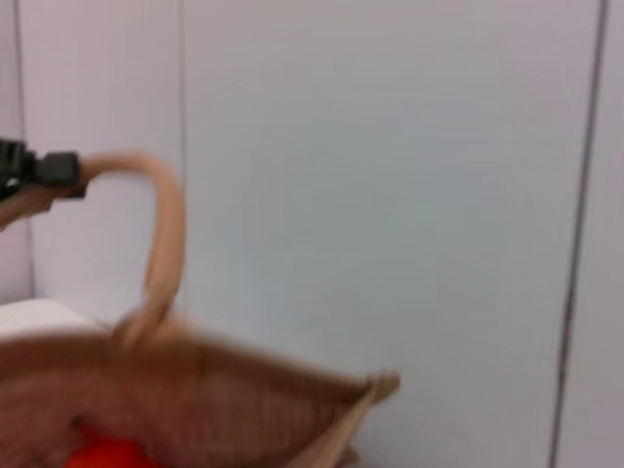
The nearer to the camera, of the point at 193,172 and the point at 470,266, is the point at 470,266.
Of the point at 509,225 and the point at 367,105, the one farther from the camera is the point at 367,105.
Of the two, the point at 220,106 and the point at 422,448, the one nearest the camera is the point at 422,448.
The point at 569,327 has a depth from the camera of 37.6 centimeters.
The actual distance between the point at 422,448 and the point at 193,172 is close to 34.5 centimeters.
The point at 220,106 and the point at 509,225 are 30.5 centimeters apart.
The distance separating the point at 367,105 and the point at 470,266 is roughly 14.5 centimeters.
